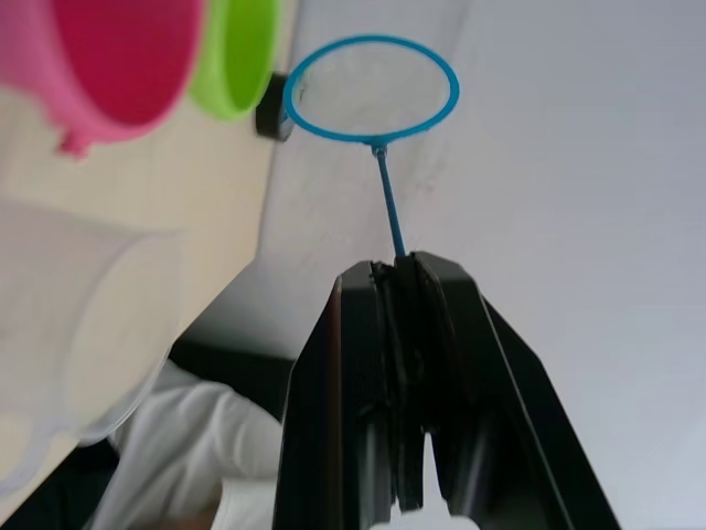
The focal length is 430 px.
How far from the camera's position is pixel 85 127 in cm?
18.3

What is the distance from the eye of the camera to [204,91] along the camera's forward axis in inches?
10.75

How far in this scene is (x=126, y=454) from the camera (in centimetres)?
71.6

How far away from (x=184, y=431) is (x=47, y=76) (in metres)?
0.734

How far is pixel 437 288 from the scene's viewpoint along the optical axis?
0.071 meters

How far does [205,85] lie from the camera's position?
0.269 meters

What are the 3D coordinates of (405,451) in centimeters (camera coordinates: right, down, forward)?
(0.8, 3.0, 6.7)

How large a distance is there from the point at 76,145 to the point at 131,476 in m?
0.690

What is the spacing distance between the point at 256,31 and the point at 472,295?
349mm

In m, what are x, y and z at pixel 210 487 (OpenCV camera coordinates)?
(-0.247, 0.391, 0.738)

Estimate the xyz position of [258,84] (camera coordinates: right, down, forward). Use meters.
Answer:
(-0.078, -0.145, 0.357)

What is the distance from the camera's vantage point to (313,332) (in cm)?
7.0

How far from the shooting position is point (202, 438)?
2.504 ft

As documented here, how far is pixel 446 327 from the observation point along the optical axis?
0.065 meters

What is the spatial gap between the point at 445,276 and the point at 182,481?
80.9cm

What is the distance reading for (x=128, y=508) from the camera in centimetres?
69.0
